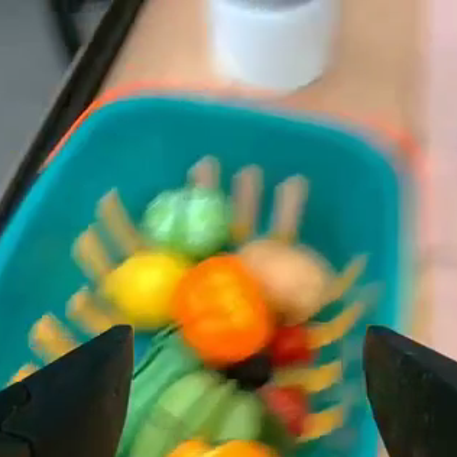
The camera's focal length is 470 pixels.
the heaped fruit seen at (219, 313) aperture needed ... 1.7 in.
